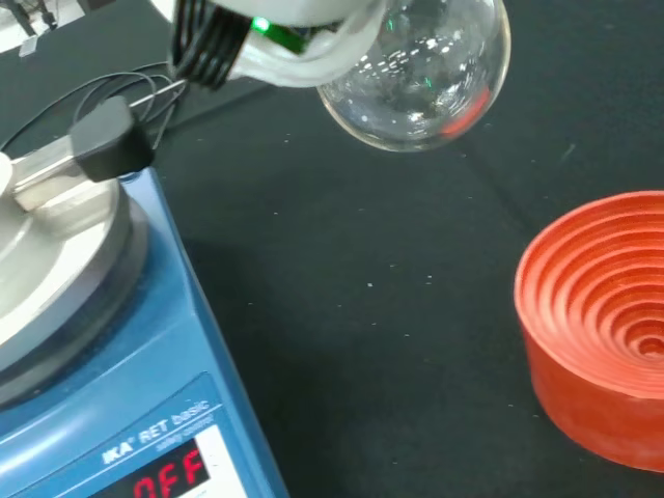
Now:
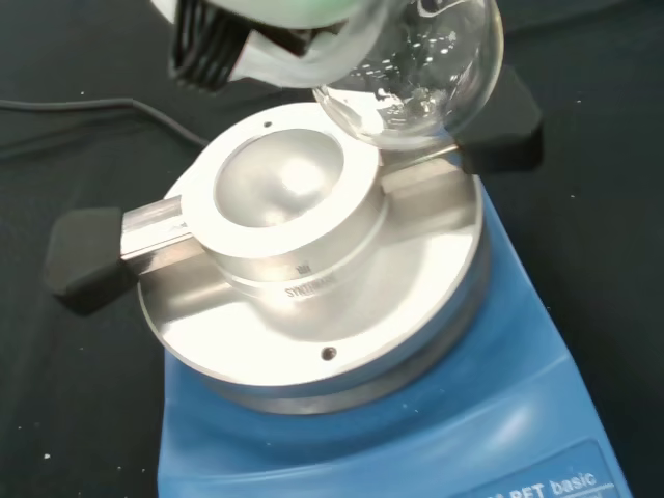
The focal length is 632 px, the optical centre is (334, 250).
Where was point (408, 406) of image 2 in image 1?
[67, 389]
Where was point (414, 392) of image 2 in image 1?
[75, 377]
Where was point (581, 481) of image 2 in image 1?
[196, 409]
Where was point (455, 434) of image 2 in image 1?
[95, 397]
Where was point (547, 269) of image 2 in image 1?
[251, 274]
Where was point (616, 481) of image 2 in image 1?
[224, 401]
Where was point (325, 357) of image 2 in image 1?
out of view
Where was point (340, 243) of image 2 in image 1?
out of view
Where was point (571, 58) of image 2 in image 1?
[282, 112]
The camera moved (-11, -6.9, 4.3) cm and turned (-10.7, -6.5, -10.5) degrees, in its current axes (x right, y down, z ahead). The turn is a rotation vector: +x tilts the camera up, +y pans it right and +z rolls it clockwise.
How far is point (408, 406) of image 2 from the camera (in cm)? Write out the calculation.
Match in image 1: (67, 389)
Lens distortion: small
Corrected for the turn = (67, 389) rotated by (10.7, 6.5, 10.5) degrees = (142, 225)
Parallax in x = 142 - 408 = -266 px
Pixels from centre = 142 - 334 = -192 px
Depth = (focal length * move right - pixels from centre * move ahead) / parallax = (632 * (-11) - (-192) * 4.3) / (-266) = (-6952 - (-825.6)) / (-266) = -6126.4 / (-266) = 23.0 cm
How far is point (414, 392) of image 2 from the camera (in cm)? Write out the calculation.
Match in image 1: (75, 377)
Lens distortion: small
Corrected for the turn = (75, 377) rotated by (10.7, 6.5, 10.5) degrees = (151, 215)
Parallax in x = 151 - 414 = -263 px
Pixels from centre = 151 - 334 = -183 px
Depth = (focal length * move right - pixels from centre * move ahead) / parallax = (632 * (-11) - (-183) * 4.3) / (-263) = (-6952 - (-786.9)) / (-263) = -6165.1 / (-263) = 23.4 cm
